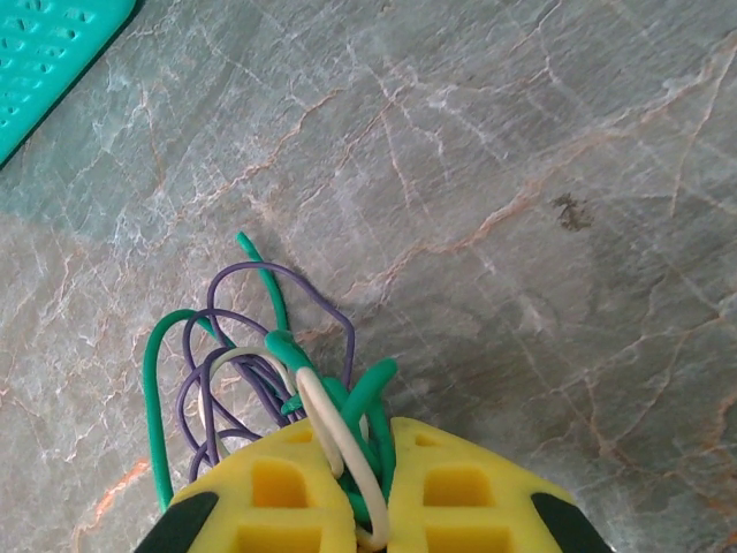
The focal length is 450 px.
closer to viewer the spot at column 32, row 497 vs the spot at column 451, row 228: the spot at column 451, row 228
closer to viewer the spot at column 305, row 293 vs the spot at column 602, row 452: the spot at column 602, row 452
the spot at column 688, row 163 range from camera: 3.3 in
